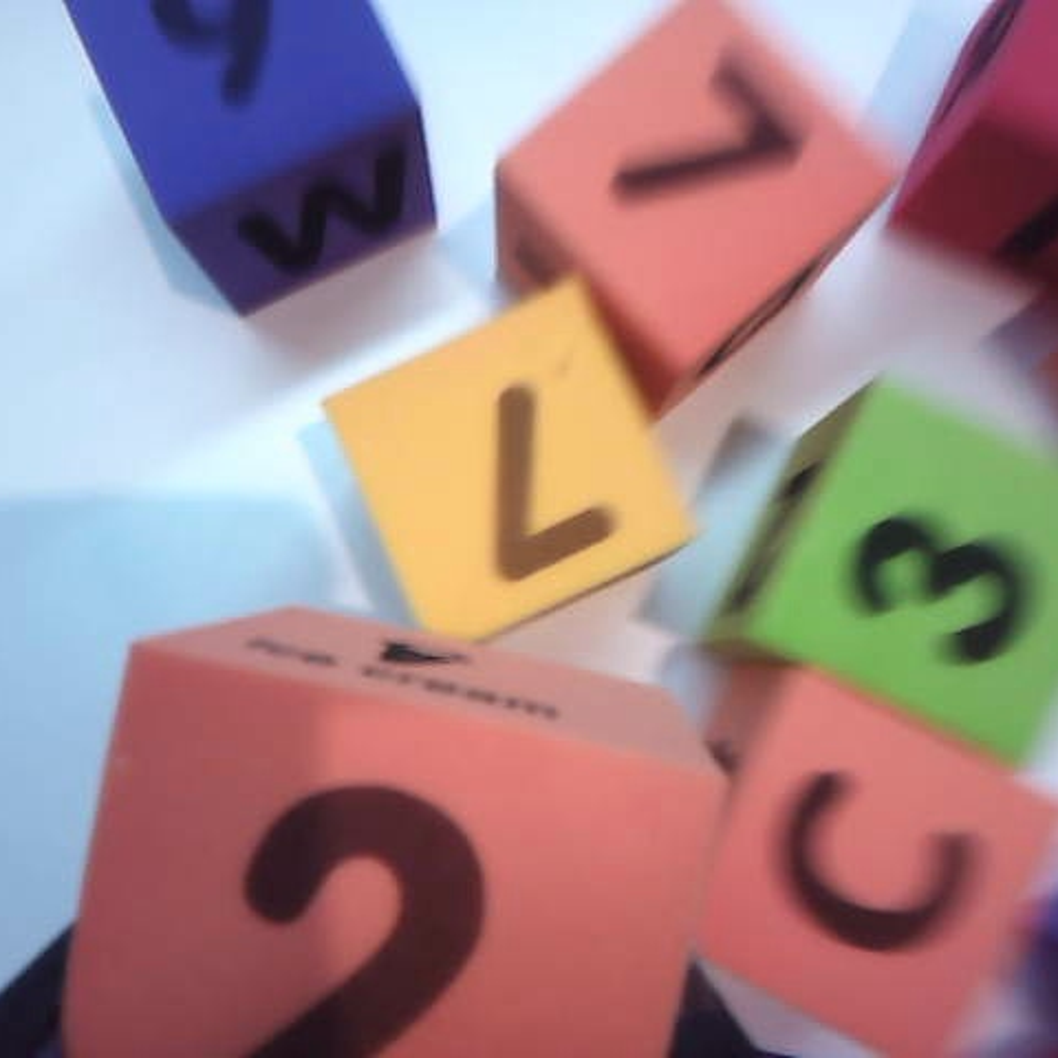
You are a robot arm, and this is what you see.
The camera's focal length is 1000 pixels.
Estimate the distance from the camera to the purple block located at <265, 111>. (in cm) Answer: 18 centimeters
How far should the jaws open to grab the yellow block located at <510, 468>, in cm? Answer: 5 centimeters
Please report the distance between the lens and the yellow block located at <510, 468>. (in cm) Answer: 17 centimeters
